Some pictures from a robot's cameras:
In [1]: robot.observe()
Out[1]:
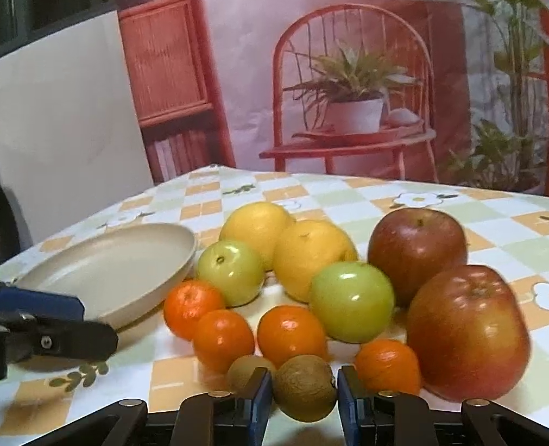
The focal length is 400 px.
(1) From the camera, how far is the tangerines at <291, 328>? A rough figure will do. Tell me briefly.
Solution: The tangerines at <291, 328> sits about 20 centimetres away.
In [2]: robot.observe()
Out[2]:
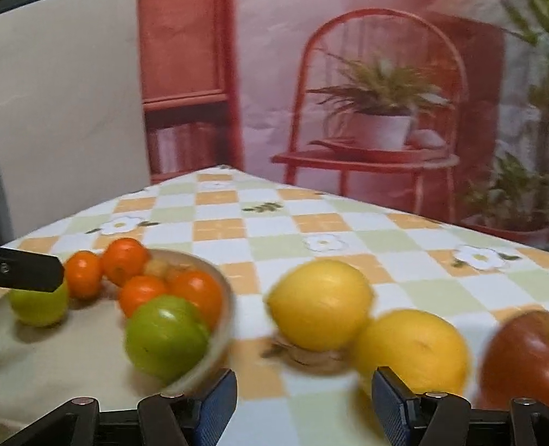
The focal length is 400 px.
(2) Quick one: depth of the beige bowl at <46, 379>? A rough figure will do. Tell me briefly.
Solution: 21 centimetres, roughly.
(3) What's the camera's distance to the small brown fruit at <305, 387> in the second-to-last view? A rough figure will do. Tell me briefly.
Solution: It's roughly 13 centimetres from the lens.
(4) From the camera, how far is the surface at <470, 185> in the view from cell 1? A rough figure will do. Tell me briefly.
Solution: 106 centimetres from the camera.
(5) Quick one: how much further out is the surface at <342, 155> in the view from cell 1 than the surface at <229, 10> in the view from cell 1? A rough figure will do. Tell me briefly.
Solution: 15 centimetres more distance.
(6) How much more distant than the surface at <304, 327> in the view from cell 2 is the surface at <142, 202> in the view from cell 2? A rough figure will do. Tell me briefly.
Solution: I'd say 30 centimetres.
